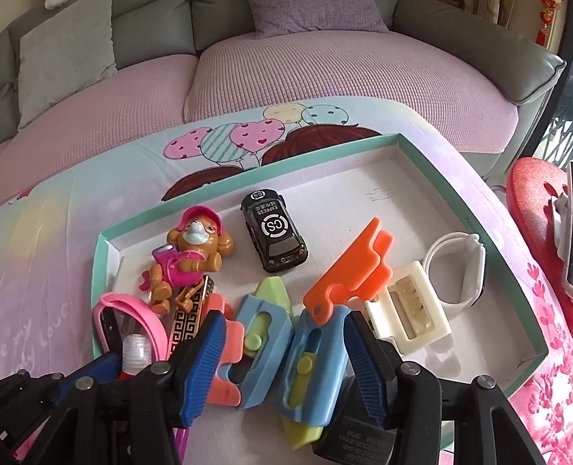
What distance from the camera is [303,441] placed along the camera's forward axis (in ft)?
0.352

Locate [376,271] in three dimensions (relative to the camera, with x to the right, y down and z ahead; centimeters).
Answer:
(5.1, 2.2, 14.8)

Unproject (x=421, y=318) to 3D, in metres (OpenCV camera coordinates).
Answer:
(0.080, 0.050, 0.139)

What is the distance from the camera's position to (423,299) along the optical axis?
0.139m

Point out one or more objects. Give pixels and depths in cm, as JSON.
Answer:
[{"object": "cream clip", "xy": [409, 313], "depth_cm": 14.5}, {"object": "blue-and-coral toys", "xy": [277, 357], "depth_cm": 14.4}]

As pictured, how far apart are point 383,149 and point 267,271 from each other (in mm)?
156

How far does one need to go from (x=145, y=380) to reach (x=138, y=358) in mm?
82

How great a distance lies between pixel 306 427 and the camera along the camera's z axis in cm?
11.1

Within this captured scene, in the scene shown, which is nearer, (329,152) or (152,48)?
(329,152)

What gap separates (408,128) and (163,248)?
30.0cm

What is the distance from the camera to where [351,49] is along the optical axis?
0.479 m

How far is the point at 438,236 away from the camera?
0.640ft

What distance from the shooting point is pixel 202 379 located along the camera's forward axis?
0.079 metres

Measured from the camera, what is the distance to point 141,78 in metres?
0.513

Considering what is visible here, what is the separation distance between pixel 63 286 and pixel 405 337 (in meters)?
0.294

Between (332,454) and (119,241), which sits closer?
(332,454)

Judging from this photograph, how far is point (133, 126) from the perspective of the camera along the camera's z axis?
380 mm

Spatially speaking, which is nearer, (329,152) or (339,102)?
(329,152)
